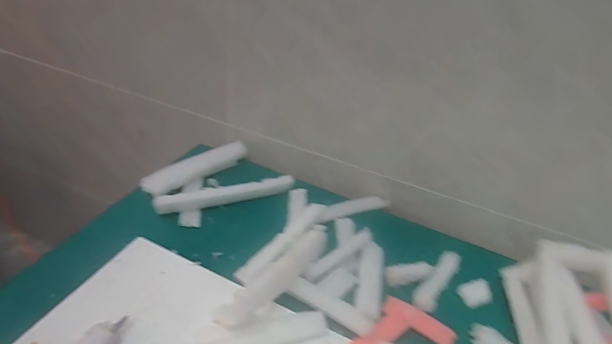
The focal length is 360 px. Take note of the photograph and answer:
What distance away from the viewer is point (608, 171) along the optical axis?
1.819 feet

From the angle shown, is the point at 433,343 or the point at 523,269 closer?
the point at 433,343

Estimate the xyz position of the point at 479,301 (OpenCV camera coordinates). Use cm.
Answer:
(25.1, 18.8, 52.8)

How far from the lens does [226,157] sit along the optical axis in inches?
28.04

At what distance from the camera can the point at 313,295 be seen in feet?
1.55

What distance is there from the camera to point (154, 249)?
20.68 inches

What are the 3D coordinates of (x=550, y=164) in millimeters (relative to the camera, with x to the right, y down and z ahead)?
(384, -11, 578)

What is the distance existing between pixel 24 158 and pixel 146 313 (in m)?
1.19

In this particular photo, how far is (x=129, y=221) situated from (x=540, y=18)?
0.65 m

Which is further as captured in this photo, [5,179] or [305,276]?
[5,179]

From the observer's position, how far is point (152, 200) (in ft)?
1.89

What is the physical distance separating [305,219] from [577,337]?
1.197 ft

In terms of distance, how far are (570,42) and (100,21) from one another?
93.4 centimetres

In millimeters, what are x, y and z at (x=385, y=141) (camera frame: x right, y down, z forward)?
(148, -57, 678)

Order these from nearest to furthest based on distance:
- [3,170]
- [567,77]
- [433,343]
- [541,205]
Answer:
[433,343] < [567,77] < [541,205] < [3,170]

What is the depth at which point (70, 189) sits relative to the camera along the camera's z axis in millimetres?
1428

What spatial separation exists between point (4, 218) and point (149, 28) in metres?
1.08

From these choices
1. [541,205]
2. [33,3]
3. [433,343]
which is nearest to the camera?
[433,343]

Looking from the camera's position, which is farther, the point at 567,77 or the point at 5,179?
the point at 5,179

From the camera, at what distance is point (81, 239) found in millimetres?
525

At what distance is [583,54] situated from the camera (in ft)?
1.60

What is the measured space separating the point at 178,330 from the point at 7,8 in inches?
33.81

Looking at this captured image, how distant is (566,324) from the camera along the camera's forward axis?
433 mm
